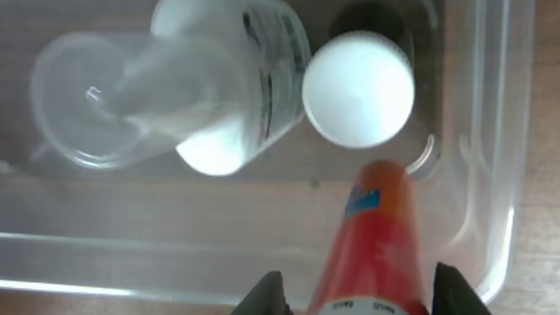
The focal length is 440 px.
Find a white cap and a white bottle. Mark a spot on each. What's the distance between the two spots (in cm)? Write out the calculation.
White cap: at (359, 83), depth: about 11.6 cm
White bottle: at (246, 22), depth: about 14.2 cm
Gap in the image plane: about 4.2 cm
Depth gap = 14.2 - 11.6 = 2.6 cm
Straight-line distance = sqrt(gap in the image plane^2 + depth gap^2) = sqrt(4.2^2 + 2.6^2) = 4.9 cm
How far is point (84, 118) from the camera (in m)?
0.096
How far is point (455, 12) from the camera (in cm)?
21.7
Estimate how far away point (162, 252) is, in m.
0.275
